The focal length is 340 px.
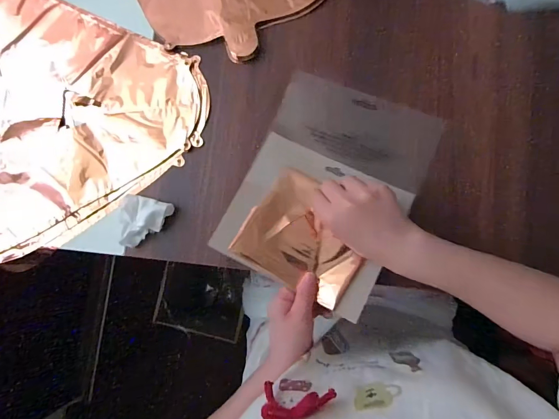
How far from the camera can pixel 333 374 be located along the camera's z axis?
32.6 centimetres

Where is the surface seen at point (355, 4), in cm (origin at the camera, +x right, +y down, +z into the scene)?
(9.8, -26.4, 43.3)

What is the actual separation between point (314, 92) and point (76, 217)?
36.2cm

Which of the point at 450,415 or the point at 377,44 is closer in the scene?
the point at 450,415

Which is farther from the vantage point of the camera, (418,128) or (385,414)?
(418,128)

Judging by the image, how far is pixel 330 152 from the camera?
1.380ft

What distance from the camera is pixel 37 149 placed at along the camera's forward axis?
474mm

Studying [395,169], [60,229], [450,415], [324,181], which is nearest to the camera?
[450,415]

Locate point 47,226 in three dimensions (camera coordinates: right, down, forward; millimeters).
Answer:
(-320, 24, 464)

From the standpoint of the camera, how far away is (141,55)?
0.47m

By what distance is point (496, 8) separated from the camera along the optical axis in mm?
412

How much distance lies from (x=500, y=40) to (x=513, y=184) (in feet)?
0.59

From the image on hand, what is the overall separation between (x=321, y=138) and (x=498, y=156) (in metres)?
0.21

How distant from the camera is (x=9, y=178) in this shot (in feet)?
1.56

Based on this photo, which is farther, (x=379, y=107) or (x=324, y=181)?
(x=379, y=107)

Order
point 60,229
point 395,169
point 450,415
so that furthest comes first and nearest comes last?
point 60,229 > point 395,169 > point 450,415

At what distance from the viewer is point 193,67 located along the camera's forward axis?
1.504 feet

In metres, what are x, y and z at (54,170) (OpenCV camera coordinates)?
(-0.316, -0.054, 0.471)

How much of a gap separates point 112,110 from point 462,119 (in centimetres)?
46.2

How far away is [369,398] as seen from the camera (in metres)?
0.28

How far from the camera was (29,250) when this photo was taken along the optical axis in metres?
0.47

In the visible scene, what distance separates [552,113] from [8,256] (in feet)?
2.39

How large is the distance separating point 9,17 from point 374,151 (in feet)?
1.89
